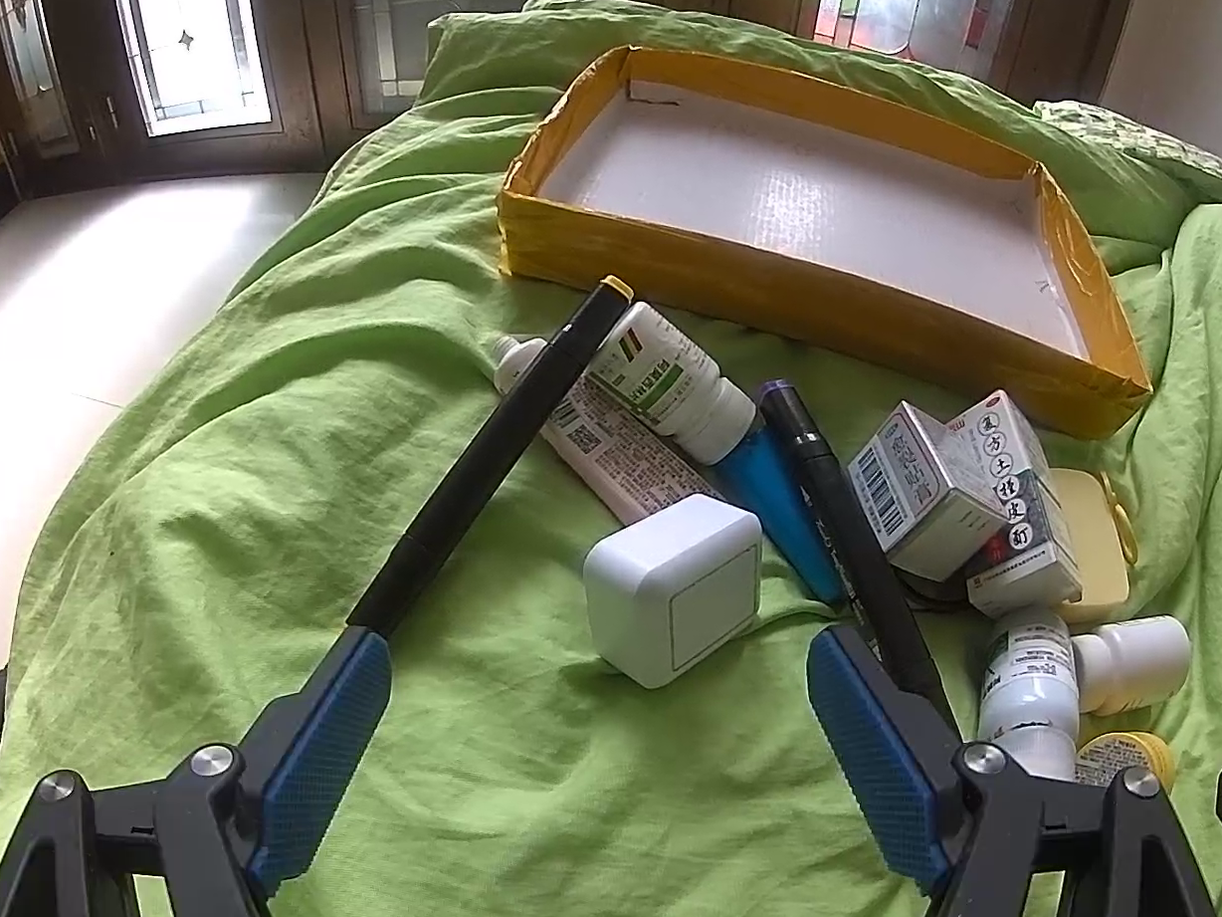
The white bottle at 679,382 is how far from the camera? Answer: 7.9 in
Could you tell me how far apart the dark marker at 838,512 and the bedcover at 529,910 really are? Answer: 5.6 in
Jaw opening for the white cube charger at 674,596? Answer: 2.1 in
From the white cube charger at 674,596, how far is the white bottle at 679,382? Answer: 3.2 in
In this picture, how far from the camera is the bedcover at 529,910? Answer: 4.7 in
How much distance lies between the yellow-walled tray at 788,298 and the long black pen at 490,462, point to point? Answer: 5.3 in
